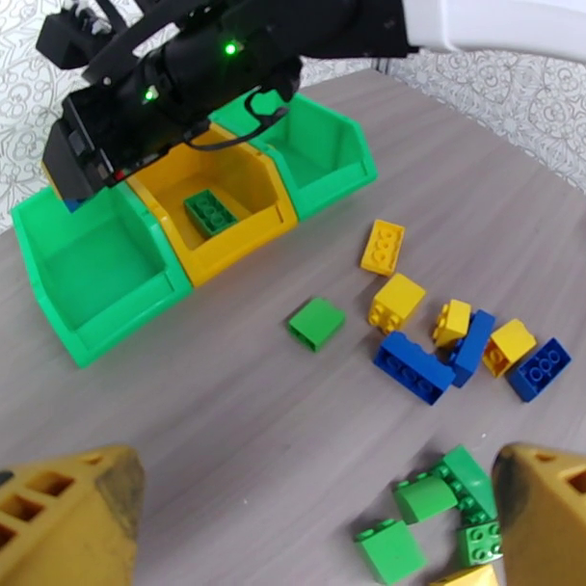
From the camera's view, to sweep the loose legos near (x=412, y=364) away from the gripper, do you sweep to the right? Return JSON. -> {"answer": "yes"}
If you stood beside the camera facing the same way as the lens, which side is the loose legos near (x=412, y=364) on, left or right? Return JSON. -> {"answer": "right"}
